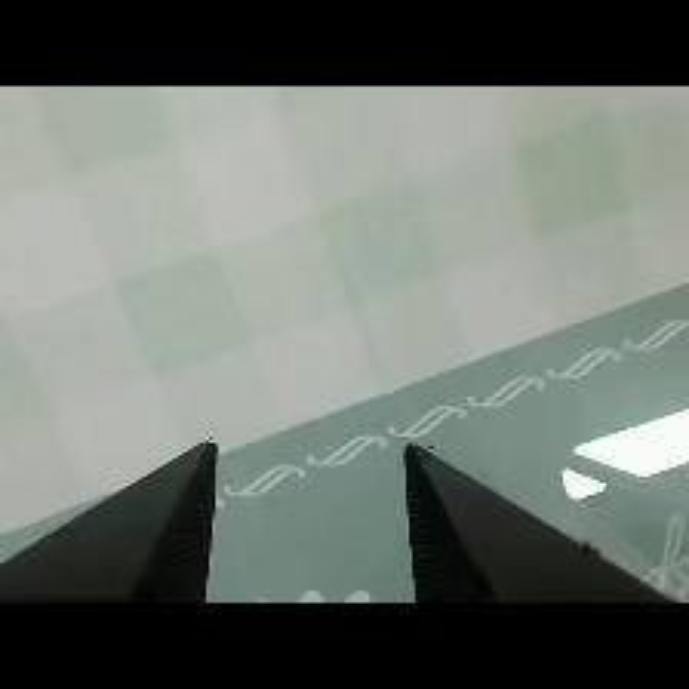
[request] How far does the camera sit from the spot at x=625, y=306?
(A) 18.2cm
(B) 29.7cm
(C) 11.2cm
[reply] B
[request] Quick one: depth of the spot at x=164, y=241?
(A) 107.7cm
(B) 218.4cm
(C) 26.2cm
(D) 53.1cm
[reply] C
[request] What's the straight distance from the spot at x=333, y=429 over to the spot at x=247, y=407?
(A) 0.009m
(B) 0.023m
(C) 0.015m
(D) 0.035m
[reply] D
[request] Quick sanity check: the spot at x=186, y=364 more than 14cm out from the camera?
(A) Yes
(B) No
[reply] A
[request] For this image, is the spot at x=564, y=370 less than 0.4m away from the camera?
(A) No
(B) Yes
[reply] B
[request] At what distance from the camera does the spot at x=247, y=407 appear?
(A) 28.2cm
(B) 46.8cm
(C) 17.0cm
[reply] A
